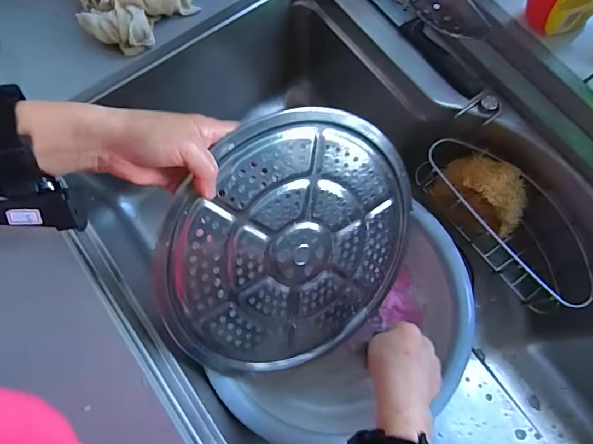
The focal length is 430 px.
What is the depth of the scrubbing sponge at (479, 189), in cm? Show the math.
Edges: (443, 167), (517, 227)
True size ≈ 11.1 cm
Size in the image = sqrt((517 - 443)^2 + (227 - 167)^2) = 95 px
Depth = focal length * true size / size in the image = 430 * 11.1 / 95 = 50.2 cm
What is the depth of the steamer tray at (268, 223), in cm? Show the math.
Edges: (283, 111), (283, 369)
True size ≈ 27.0 cm
Size in the image = 369 - 111 = 258 px
Depth = focal length * true size / size in the image = 430 * 27.0 / 258 = 45.0 cm
